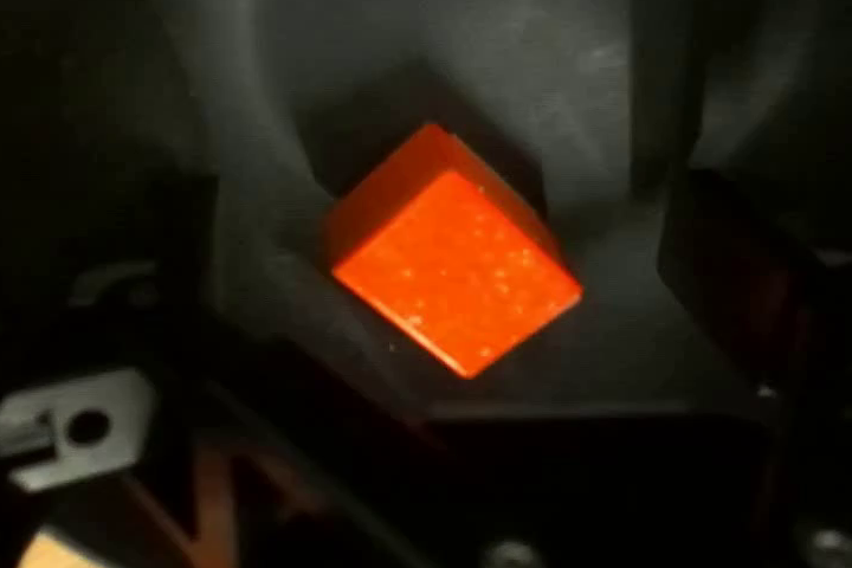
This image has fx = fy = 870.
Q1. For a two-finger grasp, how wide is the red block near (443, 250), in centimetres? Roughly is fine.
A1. About 4 centimetres

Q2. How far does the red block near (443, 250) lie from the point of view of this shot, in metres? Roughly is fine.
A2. About 0.14 metres

